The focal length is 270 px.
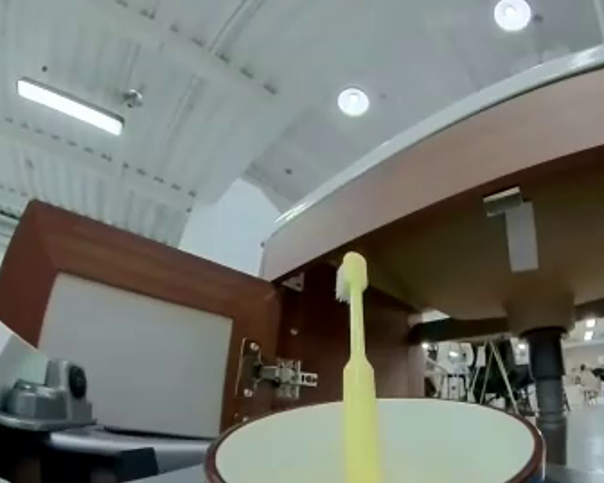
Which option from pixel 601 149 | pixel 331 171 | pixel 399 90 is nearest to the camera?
pixel 601 149

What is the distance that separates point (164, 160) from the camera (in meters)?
3.195

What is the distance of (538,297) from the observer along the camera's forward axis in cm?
18.8

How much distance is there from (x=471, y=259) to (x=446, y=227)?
42mm

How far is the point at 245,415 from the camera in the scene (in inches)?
10.15

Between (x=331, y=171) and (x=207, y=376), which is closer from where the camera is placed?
(x=207, y=376)

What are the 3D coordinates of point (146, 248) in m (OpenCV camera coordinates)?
(-0.152, 0.000, 0.273)

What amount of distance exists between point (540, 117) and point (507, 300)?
176 millimetres

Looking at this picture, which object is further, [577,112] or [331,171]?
[331,171]

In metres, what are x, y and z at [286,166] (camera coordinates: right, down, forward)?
(-0.410, -1.867, 7.197)

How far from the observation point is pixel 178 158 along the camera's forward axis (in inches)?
124.03

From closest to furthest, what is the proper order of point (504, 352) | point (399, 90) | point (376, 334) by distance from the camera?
point (376, 334), point (504, 352), point (399, 90)

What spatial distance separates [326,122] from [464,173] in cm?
631.5

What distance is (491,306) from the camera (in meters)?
0.240

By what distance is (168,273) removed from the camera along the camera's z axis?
27.5 cm

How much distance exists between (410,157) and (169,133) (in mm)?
3182

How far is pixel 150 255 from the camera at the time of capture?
27.2cm

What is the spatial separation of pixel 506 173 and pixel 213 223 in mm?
3428

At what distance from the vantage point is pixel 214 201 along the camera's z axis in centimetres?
336.0

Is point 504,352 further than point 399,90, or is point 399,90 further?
point 399,90

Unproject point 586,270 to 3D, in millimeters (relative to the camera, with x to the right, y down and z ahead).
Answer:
(245, 6, 158)

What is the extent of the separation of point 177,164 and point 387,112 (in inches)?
159.28

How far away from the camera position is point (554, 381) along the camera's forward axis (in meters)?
0.160
